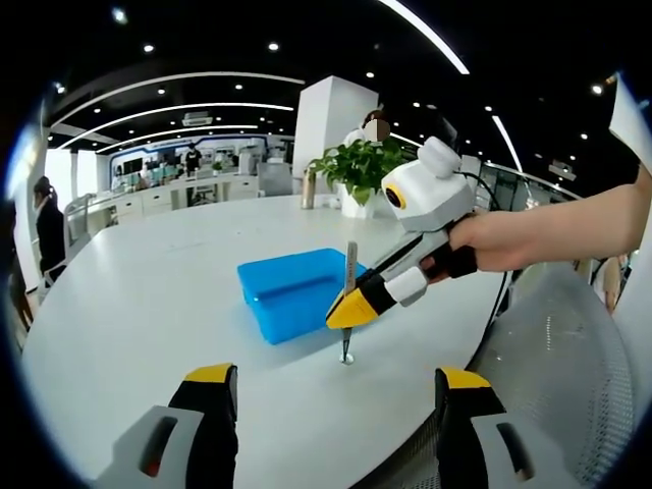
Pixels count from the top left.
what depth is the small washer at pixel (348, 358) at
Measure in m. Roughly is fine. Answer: 0.23 m
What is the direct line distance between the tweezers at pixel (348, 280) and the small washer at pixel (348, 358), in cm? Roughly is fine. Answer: 9 cm
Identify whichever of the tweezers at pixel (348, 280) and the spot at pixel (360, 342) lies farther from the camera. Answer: The spot at pixel (360, 342)
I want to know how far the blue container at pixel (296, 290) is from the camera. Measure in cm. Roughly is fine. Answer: 33 cm
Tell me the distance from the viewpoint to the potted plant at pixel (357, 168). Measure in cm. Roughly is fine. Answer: 69 cm
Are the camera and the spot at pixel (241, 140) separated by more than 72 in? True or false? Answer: True
